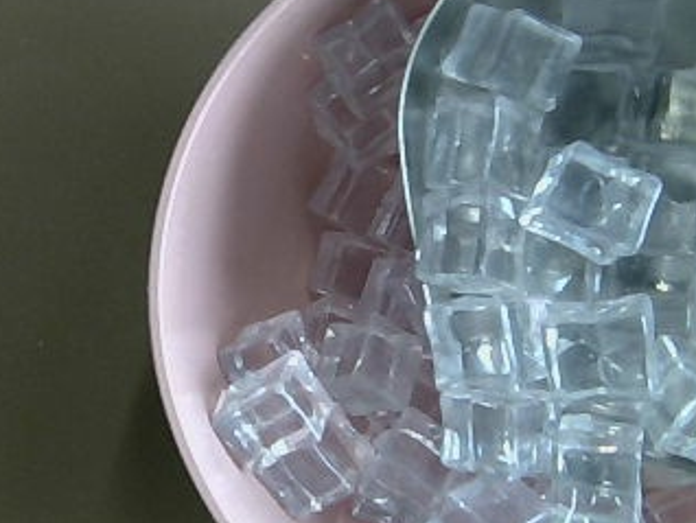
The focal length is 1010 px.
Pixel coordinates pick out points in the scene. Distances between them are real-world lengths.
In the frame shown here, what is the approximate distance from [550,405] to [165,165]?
0.516 ft

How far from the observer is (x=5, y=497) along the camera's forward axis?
0.330 m

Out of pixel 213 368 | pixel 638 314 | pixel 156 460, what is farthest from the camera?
pixel 156 460

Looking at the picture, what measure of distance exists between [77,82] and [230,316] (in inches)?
4.31

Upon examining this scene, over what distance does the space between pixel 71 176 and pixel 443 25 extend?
15.0cm

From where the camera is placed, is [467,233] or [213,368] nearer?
[467,233]

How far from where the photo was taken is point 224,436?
0.866 feet

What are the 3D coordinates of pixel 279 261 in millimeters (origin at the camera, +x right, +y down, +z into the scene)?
(-21, 0, 314)

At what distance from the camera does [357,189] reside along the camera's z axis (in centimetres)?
31.2

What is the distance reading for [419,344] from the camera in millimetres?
283

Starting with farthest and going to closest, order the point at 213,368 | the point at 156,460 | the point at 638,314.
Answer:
the point at 156,460 > the point at 213,368 > the point at 638,314

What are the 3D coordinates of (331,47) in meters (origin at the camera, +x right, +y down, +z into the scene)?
(-0.005, -0.059, 0.279)

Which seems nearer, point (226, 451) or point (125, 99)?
point (226, 451)

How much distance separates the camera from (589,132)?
0.865 feet

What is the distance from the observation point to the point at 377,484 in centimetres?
28.4

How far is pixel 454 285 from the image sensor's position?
0.256 metres

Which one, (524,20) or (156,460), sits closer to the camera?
(524,20)

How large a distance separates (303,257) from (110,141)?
3.16 inches

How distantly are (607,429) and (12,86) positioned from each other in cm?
22.3

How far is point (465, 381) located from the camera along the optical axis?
0.256 metres

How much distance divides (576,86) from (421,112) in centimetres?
4.0

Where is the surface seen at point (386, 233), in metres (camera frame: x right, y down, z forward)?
(0.011, -0.008, 0.303)

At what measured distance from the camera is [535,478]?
25.7cm
